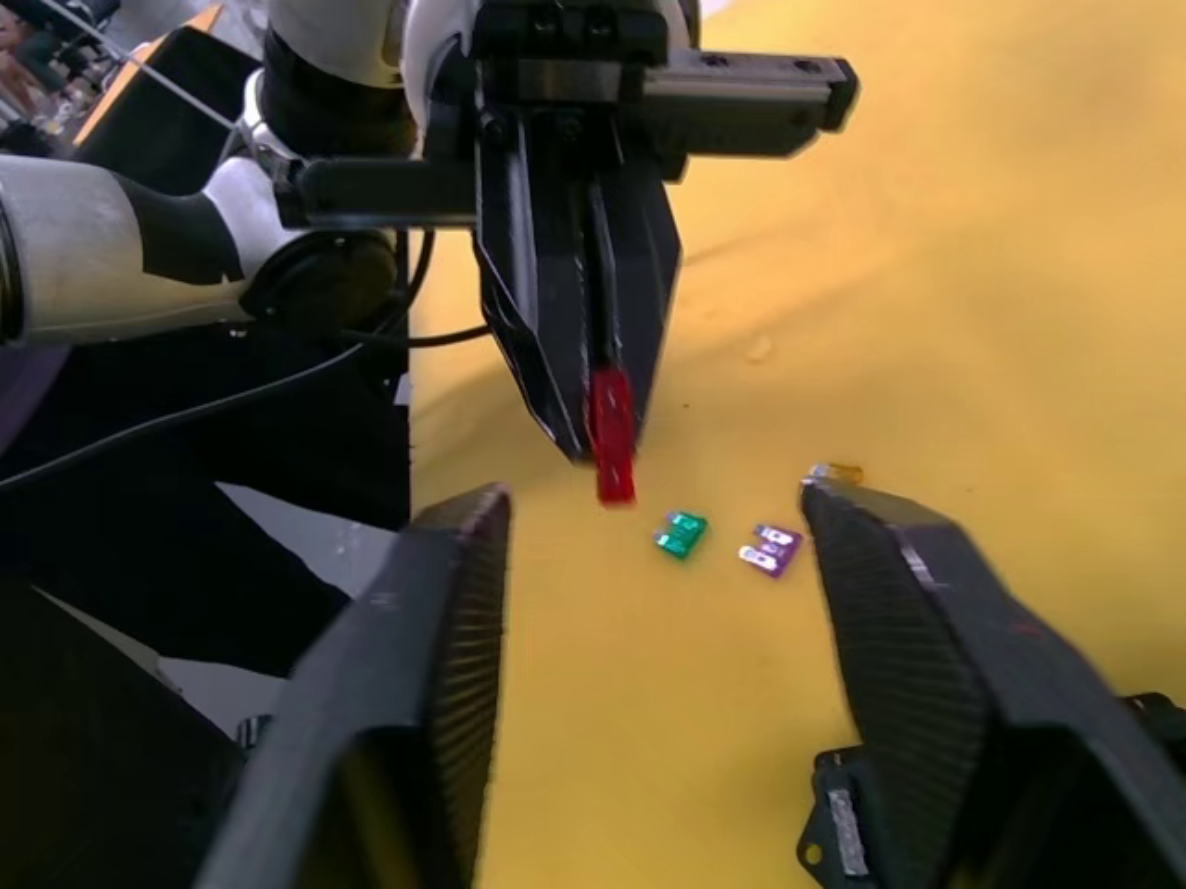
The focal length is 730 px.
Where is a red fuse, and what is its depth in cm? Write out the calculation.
Pixel: (612, 402)
Edges: (611, 367), (611, 504)
Size in pixels = 504 - 367 = 137 px
Physical size ≈ 2.0 cm
Depth = focal length * physical size / size in pixels = 730 * 2.0 / 137 = 10.7 cm
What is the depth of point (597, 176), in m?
0.137
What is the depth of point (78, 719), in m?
0.254
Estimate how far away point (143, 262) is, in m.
0.294
